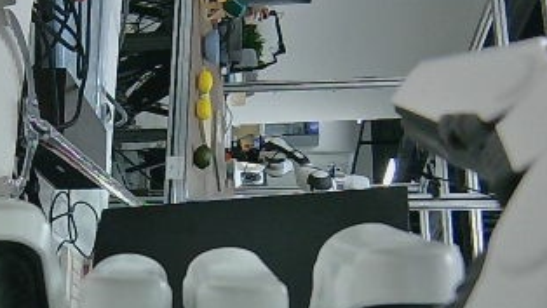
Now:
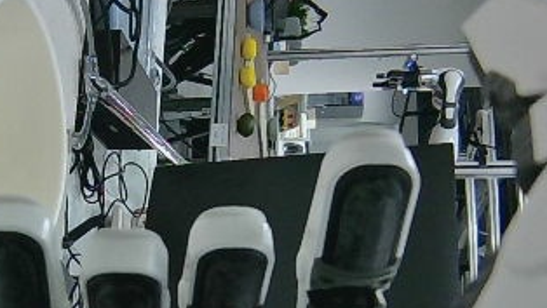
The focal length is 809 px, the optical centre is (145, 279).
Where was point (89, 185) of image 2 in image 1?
hidden
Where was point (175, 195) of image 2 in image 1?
[123, 239]
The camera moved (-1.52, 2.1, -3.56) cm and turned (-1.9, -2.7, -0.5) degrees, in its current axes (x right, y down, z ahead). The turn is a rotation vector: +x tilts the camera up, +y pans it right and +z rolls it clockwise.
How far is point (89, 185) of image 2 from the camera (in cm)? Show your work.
Match in image 1: hidden, so can't triangulate
Depth by eye: about 102.3 cm
